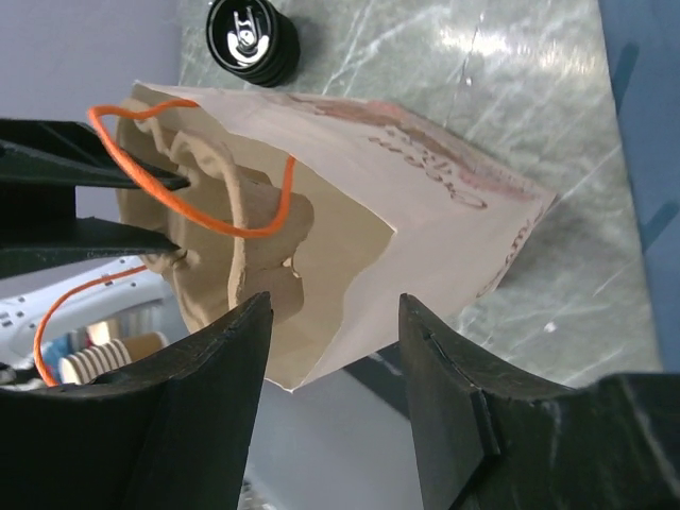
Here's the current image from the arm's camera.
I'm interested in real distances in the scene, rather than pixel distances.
Euclidean the point at (194, 121)–the point at (597, 303) ... 14 inches.
the point at (84, 83) vs the point at (398, 408) closest ... The point at (398, 408).
viewer distance to the point at (597, 303) ... 14 inches.
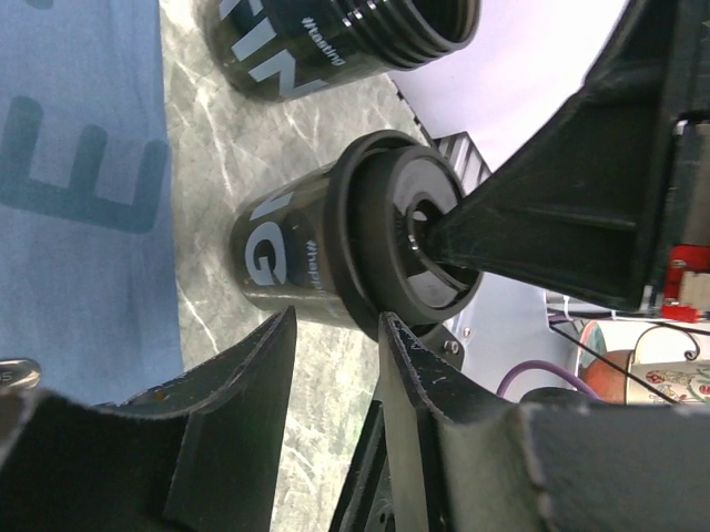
Euclidean the point at (359, 208)–the point at (686, 382) ... 24 inches.
the point at (312, 265) vs the point at (590, 446) closest ... The point at (590, 446).
viewer distance to the point at (436, 161) ... 7 inches.
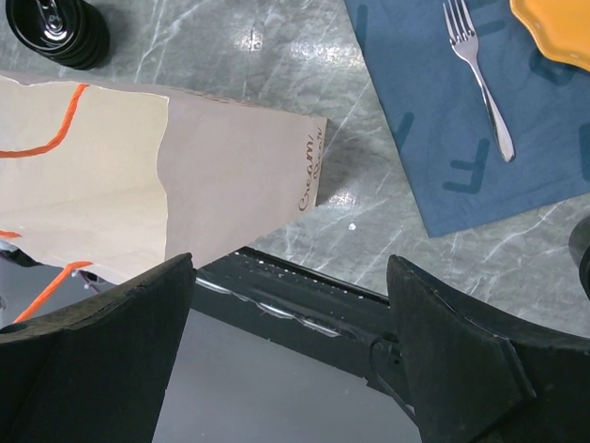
Euclidean the point at (433, 114)–the point at (316, 233) ... 8 inches.
the point at (564, 281) vs the point at (370, 397) closest ... The point at (564, 281).
viewer distance to the point at (433, 114) ... 15 inches.
